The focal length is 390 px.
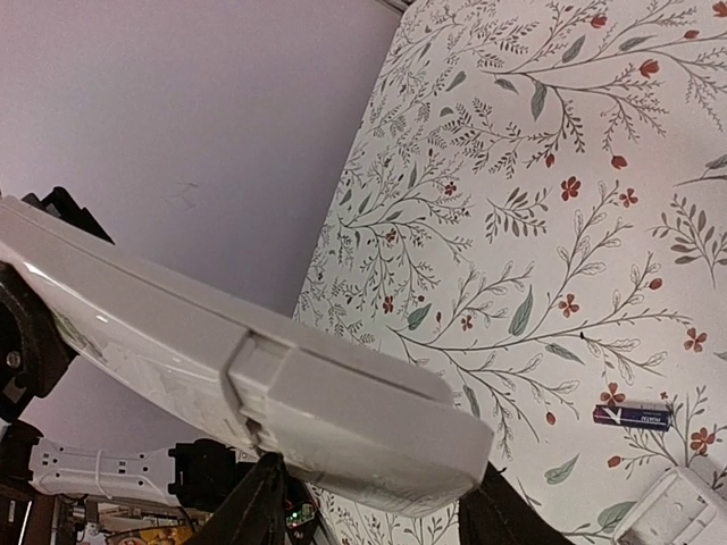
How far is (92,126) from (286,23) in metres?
0.339

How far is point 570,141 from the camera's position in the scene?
23.7 cm

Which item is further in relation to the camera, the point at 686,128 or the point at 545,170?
the point at 545,170

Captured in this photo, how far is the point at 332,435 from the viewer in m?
0.055

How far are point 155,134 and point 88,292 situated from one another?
52.9cm

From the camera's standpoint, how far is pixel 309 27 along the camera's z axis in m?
0.544

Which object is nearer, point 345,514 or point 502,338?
point 502,338

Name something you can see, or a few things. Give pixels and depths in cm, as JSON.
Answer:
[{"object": "remote", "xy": [285, 387], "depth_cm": 5.5}]

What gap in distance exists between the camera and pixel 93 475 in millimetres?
327

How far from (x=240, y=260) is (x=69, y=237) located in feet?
1.728

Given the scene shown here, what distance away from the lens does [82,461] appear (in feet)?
1.094

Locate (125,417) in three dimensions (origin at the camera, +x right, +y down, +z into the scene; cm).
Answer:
(-40.6, 24.8, 53.8)

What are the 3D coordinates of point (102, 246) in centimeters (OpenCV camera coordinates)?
(-5.4, -0.5, 6.8)

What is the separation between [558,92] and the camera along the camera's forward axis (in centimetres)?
25.3

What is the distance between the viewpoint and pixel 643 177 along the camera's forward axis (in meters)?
0.184

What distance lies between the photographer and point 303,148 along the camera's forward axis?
587mm

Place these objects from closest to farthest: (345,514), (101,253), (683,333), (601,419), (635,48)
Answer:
(101,253) → (683,333) → (601,419) → (635,48) → (345,514)

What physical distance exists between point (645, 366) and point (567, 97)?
0.199 metres
